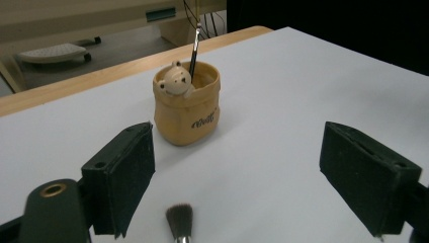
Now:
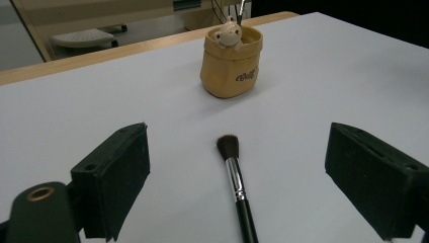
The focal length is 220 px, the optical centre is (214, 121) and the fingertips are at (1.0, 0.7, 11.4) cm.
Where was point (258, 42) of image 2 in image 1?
[214, 83]
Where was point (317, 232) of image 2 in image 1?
out of view
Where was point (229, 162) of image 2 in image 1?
[179, 242]
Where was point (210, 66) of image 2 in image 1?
[162, 113]
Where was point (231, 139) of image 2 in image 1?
[180, 210]
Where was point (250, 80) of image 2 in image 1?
[209, 124]
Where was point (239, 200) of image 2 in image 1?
out of view
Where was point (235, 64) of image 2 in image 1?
[188, 111]
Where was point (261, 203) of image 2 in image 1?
out of view
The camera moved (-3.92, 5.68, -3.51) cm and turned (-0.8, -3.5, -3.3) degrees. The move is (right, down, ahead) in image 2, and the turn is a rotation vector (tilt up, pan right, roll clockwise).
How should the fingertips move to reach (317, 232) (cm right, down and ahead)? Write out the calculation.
Match in image 1: out of view, so can't triangulate
Estimated depth ≈ 18.1 cm
Right of the camera = (x - centre x) × depth / focal length = (317 - 214) × 18.1 / 220 = 8.5 cm
Down from the camera = (y - centre y) × depth / focal length = (232 - 121) × 18.1 / 220 = 9.1 cm
From the fingertips = (right, down, depth) - fingertips = (8.5, 9.1, 18.1) - (1.0, 0.7, 11.4) = (7.5, 8.4, 6.7) cm
Between the fingers? no
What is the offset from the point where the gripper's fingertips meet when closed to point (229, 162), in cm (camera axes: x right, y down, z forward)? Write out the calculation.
Match in image 1: (179, 242)
Lens distortion: small
Without the rotation = (179, 242) rotated by (0.8, 3.5, 3.3) degrees = (186, 235)
Parallax in y = 235 - 162 = 73 px
Pixels from centre = 235 - 121 = 114 px
Depth = (focal length × move down - pixels from centre × move ahead) / parallax = (220 × 5.68 - 114 × (-3.51)) / 73 = (1249.6 - (-400.14)) / 73 = 1649.74 / 73 = 22.6 cm
Right of the camera = (x - centre x) × depth / focal length = (229 - 214) × 22.6 / 220 = 1.5 cm
Down from the camera = (y - centre y) × depth / focal length = (162 - 121) × 22.6 / 220 = 4.2 cm
From the fingertips = (right, down, depth) - fingertips = (1.5, 4.2, 22.6) - (1.0, 0.7, 11.4) = (0.5, 3.5, 11.2) cm
Between the fingers? no
